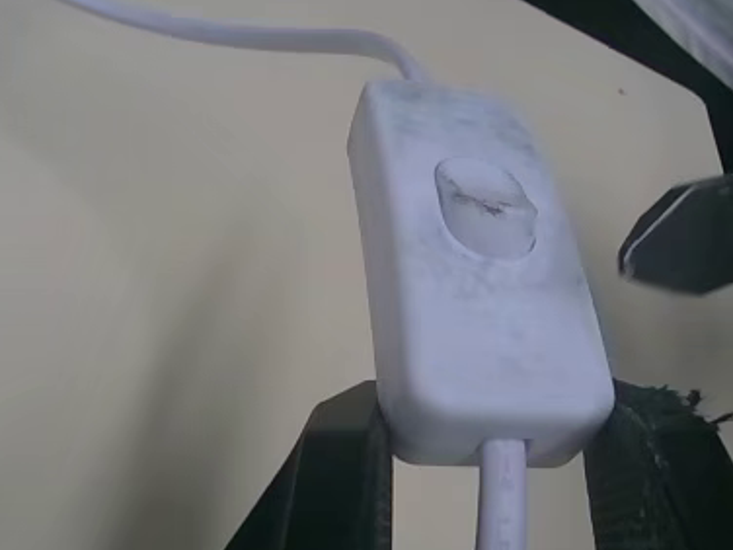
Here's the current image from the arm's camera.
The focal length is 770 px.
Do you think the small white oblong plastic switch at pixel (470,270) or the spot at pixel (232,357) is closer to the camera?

The small white oblong plastic switch at pixel (470,270), by the look of it.

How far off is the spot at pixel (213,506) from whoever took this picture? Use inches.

Approximately 7.2 inches.

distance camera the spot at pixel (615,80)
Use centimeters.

Estimated at 64.4 centimeters.

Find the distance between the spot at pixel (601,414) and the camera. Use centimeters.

It's 8.4 centimeters away.

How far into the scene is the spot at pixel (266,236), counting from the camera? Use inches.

Roughly 10.4 inches from the viewpoint.

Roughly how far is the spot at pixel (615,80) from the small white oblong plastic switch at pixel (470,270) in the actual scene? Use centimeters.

Just about 60.8 centimeters.

